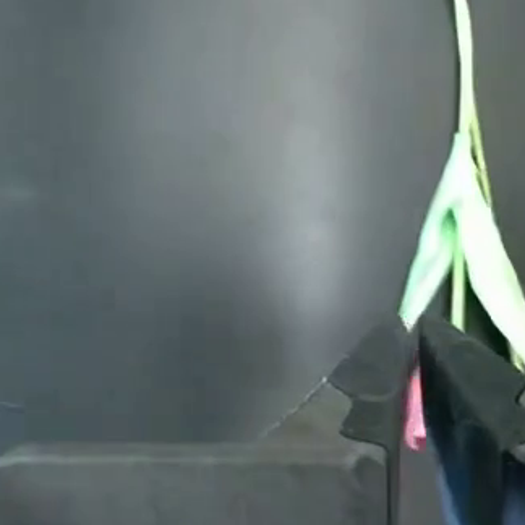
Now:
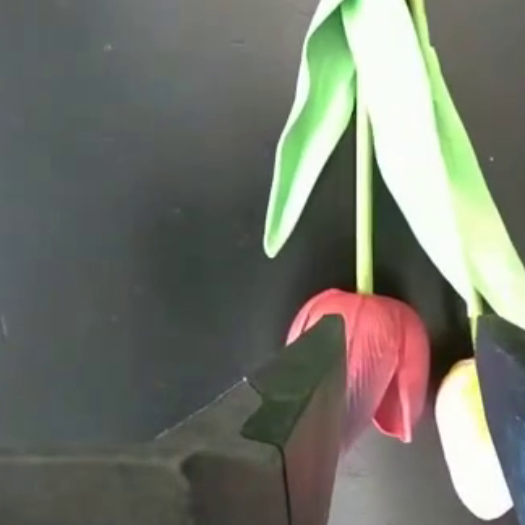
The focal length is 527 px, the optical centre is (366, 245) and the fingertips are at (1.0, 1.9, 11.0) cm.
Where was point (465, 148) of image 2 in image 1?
[514, 278]
